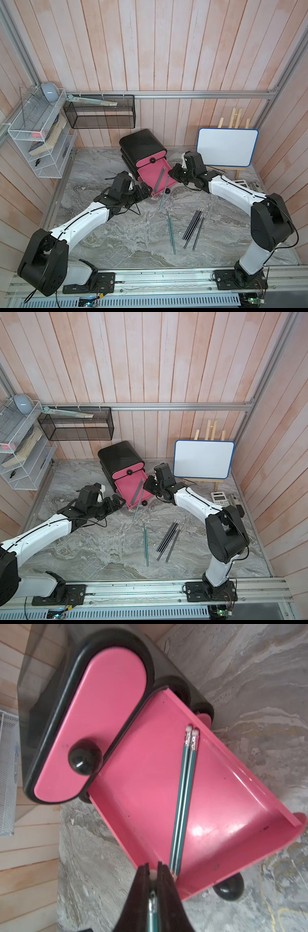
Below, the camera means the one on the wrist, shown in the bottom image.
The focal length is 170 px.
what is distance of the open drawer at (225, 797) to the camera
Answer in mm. 177 millimeters
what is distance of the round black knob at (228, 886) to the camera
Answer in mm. 162 millimeters
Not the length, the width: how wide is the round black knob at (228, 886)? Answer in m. 0.026 meters
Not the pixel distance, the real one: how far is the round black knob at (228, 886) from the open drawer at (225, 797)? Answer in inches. 3.1 inches
